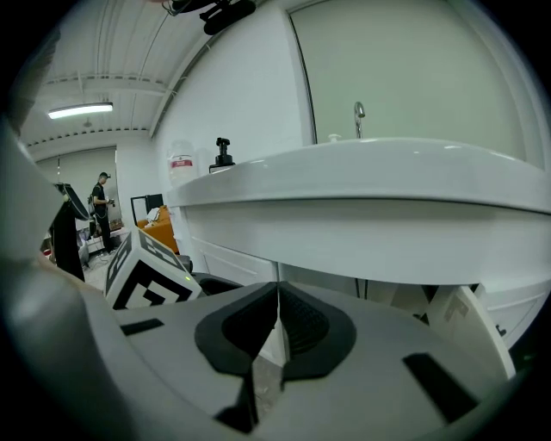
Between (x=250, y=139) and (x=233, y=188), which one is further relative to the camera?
(x=250, y=139)

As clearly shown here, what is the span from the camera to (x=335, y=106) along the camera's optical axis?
1.835 ft

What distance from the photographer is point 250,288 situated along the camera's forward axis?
0.09 m

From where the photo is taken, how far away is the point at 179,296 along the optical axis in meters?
0.09

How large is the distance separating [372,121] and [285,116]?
0.46 m

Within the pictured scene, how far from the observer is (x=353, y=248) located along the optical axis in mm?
127

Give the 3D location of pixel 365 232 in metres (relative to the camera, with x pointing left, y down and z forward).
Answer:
(-0.088, 0.014, 0.117)

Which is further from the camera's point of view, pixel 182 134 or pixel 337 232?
pixel 182 134

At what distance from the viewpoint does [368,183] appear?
9.0 centimetres

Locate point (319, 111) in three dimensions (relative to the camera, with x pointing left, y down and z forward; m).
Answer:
(-0.242, -0.628, 0.613)

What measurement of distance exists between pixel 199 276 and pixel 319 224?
0.19 meters

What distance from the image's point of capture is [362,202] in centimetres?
11.4

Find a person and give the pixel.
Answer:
(101,201)

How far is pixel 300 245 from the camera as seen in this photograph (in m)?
0.16

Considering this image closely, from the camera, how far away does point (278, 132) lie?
0.63 m

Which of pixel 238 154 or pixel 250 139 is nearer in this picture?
pixel 250 139

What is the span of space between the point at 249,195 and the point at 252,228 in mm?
62

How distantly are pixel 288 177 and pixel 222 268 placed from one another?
10.68 inches
